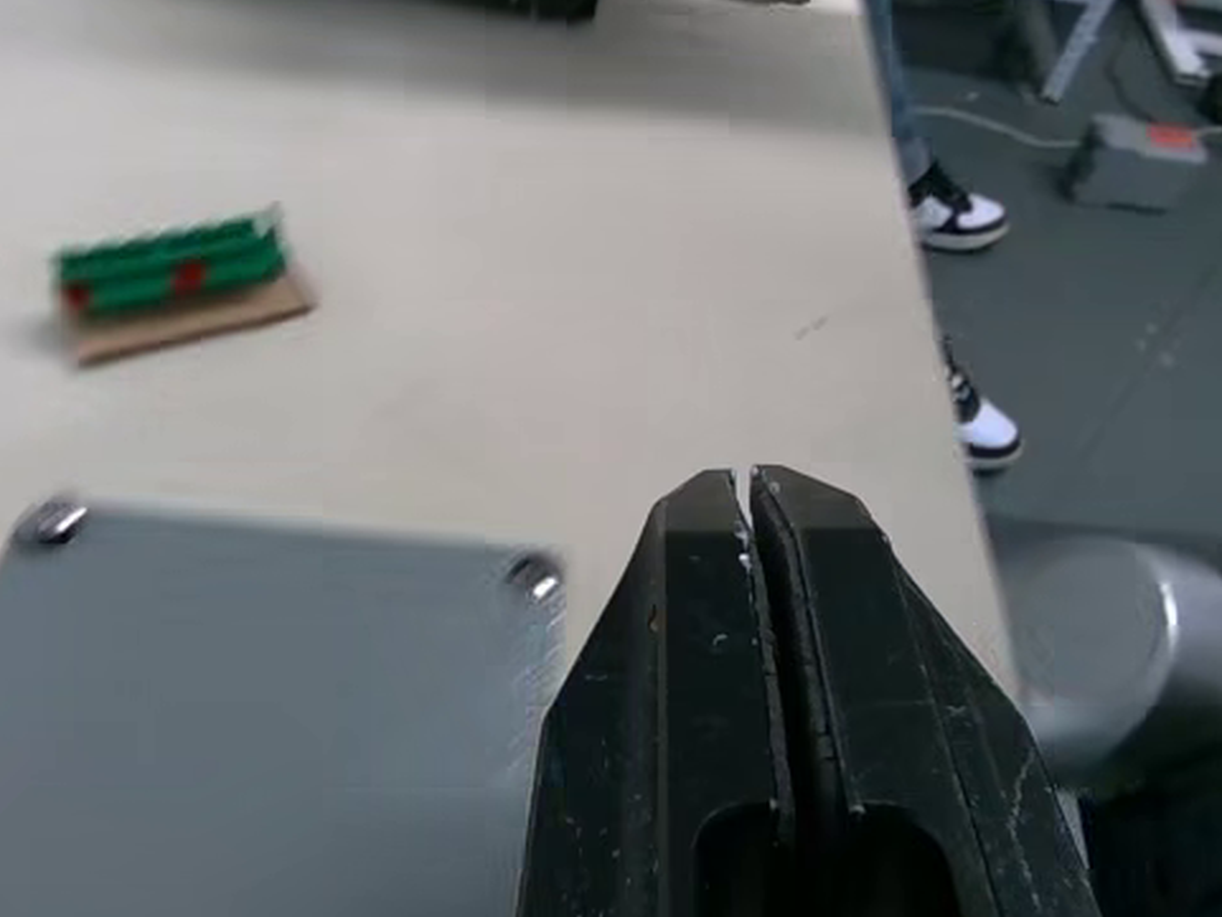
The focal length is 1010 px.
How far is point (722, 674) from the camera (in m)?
0.064
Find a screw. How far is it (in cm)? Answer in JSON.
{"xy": [47, 524], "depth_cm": 13.8}
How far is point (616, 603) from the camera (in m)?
0.073
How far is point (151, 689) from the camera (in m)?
0.126
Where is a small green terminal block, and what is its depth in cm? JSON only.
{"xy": [186, 262], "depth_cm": 21.9}
